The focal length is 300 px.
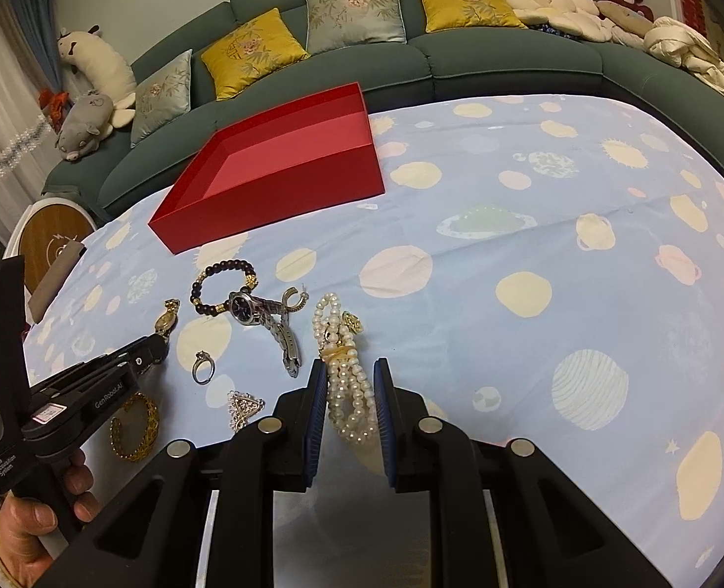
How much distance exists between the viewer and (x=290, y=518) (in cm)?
11.8

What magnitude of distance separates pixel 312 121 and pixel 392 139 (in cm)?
16.2

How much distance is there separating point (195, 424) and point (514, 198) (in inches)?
11.10

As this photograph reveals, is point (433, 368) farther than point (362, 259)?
No

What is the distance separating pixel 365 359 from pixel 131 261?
0.358m

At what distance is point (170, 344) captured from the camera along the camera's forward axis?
0.692 ft

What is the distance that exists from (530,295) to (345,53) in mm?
1073

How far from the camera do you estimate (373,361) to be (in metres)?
0.163

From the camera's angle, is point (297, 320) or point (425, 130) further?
point (425, 130)

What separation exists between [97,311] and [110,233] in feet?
0.731

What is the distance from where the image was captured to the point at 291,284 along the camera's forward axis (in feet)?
0.704

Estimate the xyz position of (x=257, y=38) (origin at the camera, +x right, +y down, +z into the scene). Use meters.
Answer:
(-0.423, -1.067, 0.879)

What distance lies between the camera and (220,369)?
0.185 metres

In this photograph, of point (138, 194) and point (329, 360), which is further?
point (138, 194)

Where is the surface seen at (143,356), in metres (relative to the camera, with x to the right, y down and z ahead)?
(-0.156, 0.046, 0.174)

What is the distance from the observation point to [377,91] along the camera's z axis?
74.6cm

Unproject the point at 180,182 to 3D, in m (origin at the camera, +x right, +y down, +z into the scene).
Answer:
(-0.221, -0.136, 0.305)

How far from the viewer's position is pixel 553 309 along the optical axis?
150 mm

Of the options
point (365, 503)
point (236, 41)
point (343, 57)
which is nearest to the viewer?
point (365, 503)

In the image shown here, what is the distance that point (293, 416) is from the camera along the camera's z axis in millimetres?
83

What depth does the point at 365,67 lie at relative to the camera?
723 mm

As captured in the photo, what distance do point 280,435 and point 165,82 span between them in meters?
1.601

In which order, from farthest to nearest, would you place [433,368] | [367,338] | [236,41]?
[236,41], [367,338], [433,368]
